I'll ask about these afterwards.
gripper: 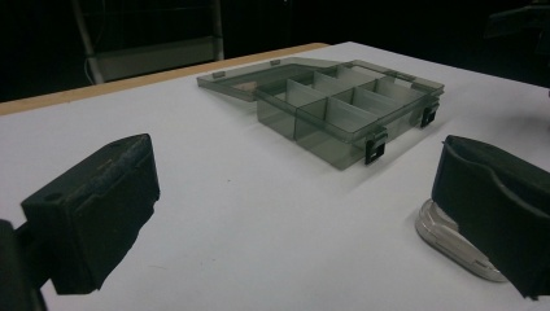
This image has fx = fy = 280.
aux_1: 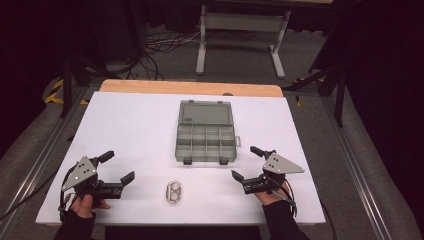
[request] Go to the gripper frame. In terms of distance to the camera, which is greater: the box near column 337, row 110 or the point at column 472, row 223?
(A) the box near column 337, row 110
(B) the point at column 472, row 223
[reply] (A)
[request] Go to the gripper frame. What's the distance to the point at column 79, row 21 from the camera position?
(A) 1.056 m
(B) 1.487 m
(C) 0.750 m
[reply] (B)
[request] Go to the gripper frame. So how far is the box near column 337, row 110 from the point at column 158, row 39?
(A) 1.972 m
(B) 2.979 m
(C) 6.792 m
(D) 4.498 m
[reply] (A)
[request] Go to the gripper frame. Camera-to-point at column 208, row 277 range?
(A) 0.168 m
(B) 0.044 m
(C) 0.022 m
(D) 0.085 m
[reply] (A)
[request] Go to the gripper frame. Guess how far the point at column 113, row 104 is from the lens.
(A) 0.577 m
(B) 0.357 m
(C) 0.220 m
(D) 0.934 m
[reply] (B)
